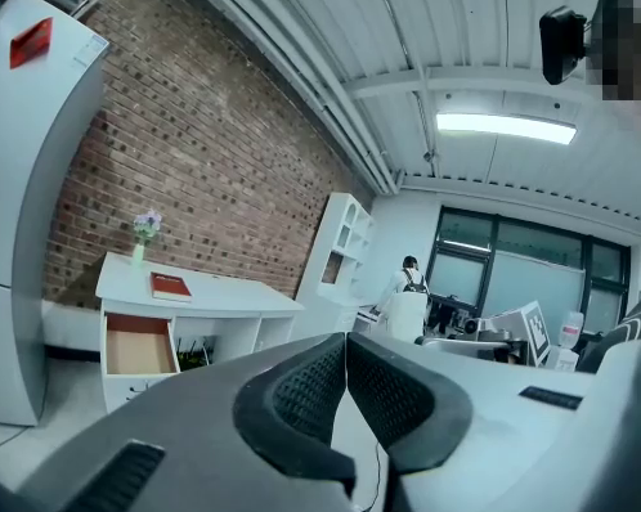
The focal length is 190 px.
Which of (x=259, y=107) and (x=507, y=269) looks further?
(x=507, y=269)

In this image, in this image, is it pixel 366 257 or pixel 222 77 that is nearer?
pixel 222 77

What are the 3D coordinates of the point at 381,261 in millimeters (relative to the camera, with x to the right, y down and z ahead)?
(998, 104, 3089)

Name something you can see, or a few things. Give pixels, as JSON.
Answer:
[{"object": "drawer", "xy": [138, 346]}]

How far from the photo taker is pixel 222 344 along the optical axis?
1500 mm

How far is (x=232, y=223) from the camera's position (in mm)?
1560

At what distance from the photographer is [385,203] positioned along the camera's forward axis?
3.285 meters

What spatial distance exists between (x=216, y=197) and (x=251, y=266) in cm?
71.2

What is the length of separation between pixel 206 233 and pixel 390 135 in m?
2.537

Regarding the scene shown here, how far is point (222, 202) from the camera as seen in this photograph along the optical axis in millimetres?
1443

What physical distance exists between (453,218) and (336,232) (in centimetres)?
232.2

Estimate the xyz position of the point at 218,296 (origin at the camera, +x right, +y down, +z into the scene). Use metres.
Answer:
(-0.613, 0.247, 1.114)

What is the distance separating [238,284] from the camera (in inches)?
60.36

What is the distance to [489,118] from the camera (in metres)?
1.021

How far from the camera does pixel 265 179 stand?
168.4cm

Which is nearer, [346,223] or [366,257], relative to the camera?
[346,223]

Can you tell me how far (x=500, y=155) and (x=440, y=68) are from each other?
1466mm

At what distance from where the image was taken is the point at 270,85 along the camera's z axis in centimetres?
137.8
